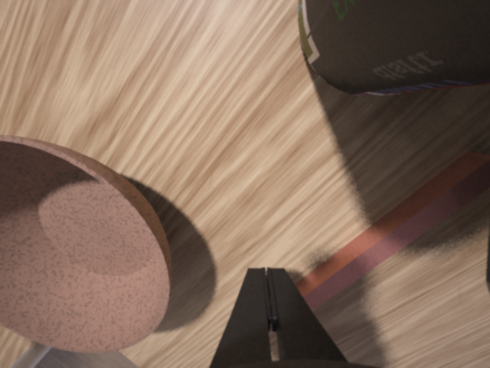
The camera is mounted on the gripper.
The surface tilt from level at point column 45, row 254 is 48°.
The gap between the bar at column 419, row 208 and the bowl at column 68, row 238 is 8.0 cm.
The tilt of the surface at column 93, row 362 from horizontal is 90°.
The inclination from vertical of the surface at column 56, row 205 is 90°.
